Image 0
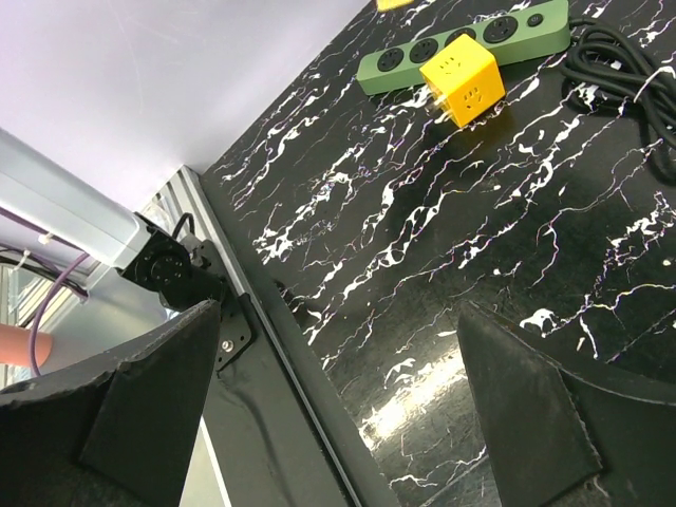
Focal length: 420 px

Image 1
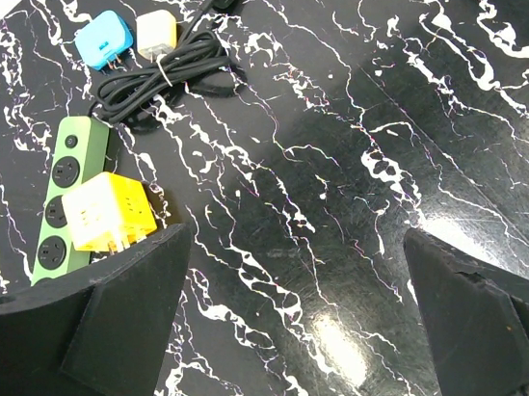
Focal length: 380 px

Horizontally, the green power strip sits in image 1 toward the left.
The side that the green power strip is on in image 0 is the right.
